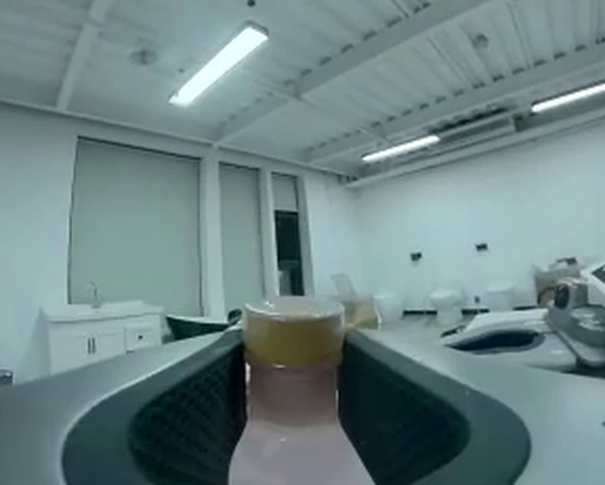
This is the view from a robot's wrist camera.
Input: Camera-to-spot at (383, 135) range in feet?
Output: 14.5 ft.
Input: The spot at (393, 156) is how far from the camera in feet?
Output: 18.7 ft.
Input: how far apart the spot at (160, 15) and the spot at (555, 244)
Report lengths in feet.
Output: 19.5 ft.
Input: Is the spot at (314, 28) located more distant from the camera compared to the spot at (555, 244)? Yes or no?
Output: No.
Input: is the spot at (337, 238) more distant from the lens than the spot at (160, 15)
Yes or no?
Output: Yes.
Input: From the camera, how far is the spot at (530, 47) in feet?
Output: 8.5 ft.
